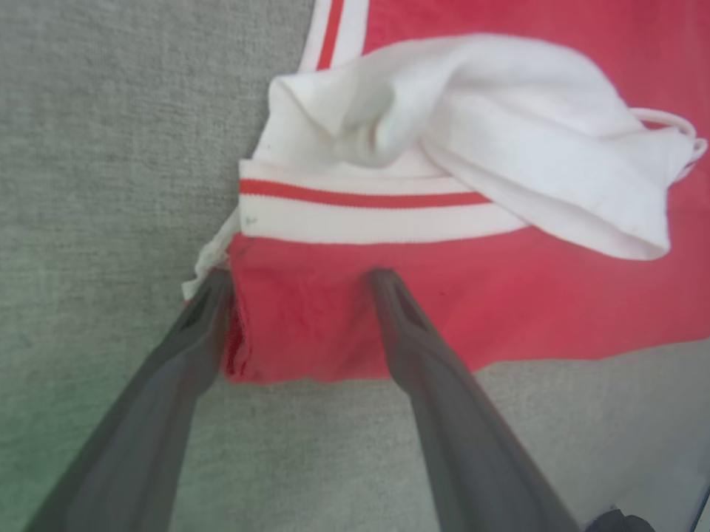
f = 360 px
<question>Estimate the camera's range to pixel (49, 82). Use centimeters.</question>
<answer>7.0 cm</answer>
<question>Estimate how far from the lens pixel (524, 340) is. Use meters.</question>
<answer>0.167 m</answer>
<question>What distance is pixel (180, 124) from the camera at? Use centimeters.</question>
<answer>8.4 cm</answer>
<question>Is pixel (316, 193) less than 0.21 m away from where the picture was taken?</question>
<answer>yes</answer>
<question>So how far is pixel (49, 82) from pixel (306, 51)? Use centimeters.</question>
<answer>6.2 cm</answer>
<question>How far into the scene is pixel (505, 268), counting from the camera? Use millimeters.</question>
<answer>145 mm</answer>
